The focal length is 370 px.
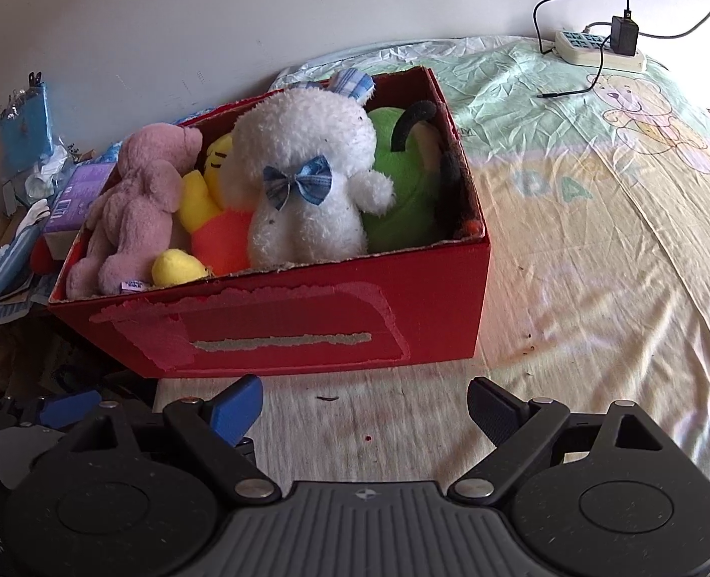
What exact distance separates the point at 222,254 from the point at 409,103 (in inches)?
7.23

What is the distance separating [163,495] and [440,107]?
0.766 ft

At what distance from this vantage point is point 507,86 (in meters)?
0.44

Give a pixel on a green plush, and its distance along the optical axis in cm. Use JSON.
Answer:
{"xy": [400, 184], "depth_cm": 20.0}

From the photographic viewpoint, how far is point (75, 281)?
19.9cm

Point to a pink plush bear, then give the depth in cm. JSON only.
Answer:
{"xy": [139, 204], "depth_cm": 20.4}

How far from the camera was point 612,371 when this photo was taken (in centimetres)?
21.8

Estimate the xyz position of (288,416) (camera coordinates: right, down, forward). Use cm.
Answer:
(-4.8, 9.2, 25.6)

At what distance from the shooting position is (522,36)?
0.52m

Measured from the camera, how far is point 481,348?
25.4 cm

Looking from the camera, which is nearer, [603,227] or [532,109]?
[603,227]

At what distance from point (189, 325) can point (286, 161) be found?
110 mm

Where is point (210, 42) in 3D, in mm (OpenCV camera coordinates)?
(-275, -461, 556)

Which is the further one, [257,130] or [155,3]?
[155,3]

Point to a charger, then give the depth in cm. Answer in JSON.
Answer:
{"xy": [601, 48], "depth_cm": 41.5}

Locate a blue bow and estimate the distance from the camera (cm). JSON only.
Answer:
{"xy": [305, 179], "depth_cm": 18.1}

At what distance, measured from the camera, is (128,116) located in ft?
2.20

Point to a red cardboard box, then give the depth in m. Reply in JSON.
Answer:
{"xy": [315, 324], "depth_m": 0.205}

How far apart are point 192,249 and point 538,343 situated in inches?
9.84

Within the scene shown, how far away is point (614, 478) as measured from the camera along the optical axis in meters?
0.05

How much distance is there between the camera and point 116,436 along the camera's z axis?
6.6 centimetres

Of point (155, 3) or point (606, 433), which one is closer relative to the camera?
point (606, 433)
